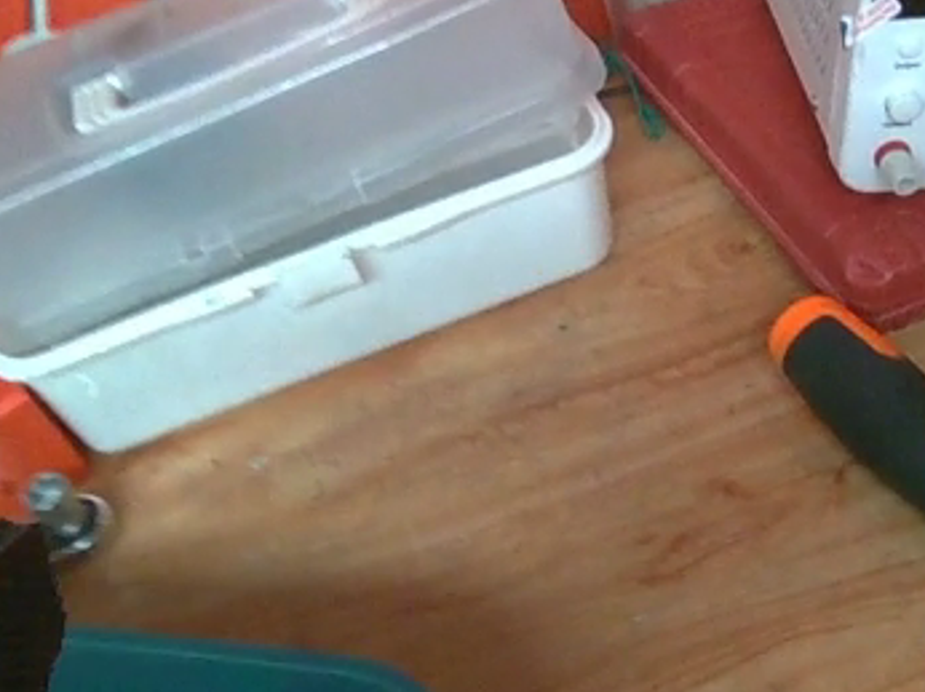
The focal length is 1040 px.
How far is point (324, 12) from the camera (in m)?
0.415
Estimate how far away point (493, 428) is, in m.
0.420
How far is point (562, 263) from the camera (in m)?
0.463
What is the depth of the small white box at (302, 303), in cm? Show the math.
True size: about 24.3 cm
Endpoints: (52, 408), (602, 179)
Apparent size = sqrt((602 - 52)^2 + (408 - 179)^2) = 596 px
Distance = focal length * true size / apparent size = 1040 * 24.3 / 596 = 42.4 cm
